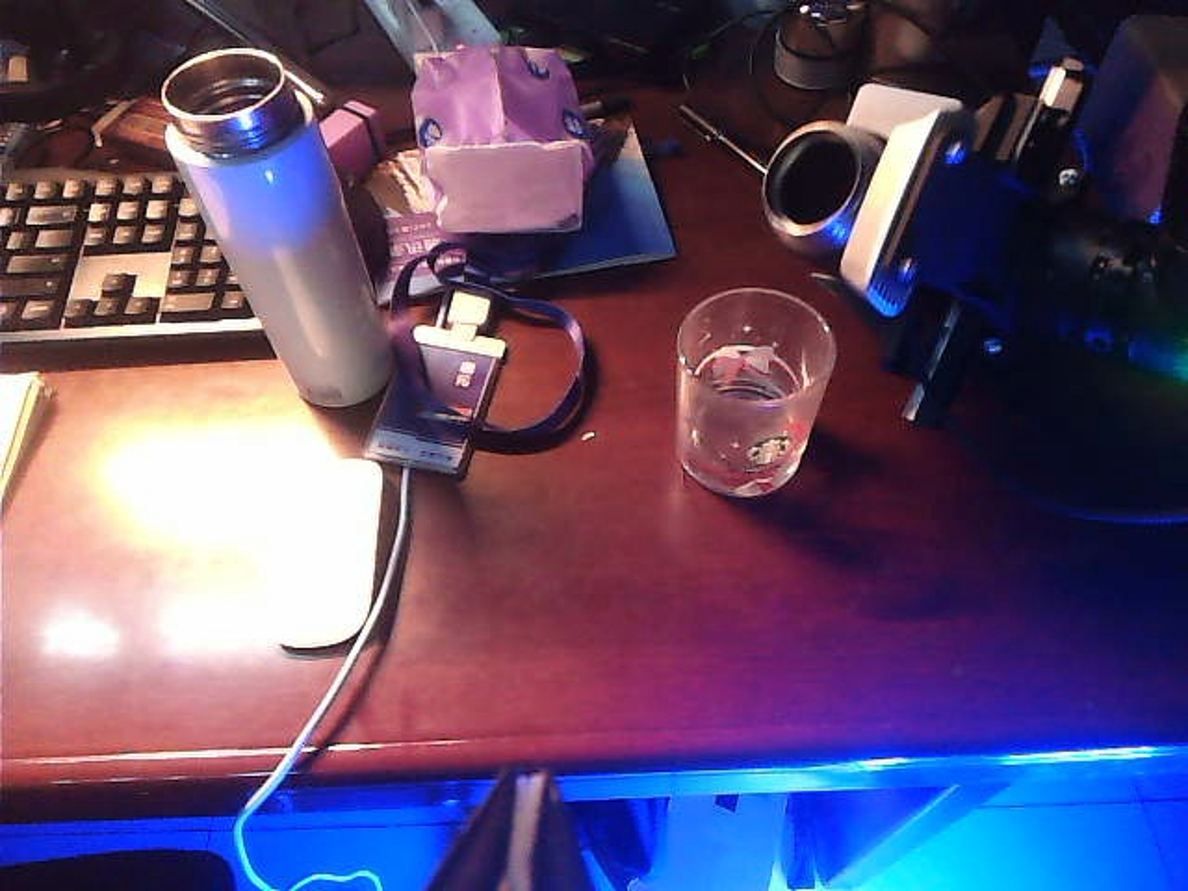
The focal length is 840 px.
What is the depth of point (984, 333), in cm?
38.6
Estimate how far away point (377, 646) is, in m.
0.433
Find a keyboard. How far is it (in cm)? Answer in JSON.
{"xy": [108, 258], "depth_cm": 55.6}
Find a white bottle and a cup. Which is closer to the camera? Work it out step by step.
White bottle: pixel (245, 143), depth ~ 36.9 cm
Cup: pixel (756, 351), depth ~ 45.6 cm
Compare the depths: 36.9 < 45.6
Closer: white bottle
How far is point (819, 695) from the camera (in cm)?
41.4
